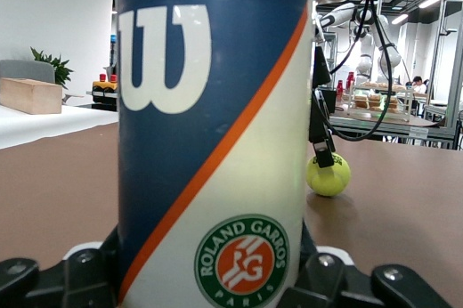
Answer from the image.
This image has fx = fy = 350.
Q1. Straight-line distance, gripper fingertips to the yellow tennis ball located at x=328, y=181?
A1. 37cm

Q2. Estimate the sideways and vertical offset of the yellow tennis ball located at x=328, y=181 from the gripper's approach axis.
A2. 14cm right; 7cm down

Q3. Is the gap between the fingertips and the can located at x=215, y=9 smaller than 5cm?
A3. no

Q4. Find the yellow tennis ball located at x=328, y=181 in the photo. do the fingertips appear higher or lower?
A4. lower

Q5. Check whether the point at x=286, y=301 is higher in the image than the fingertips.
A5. no

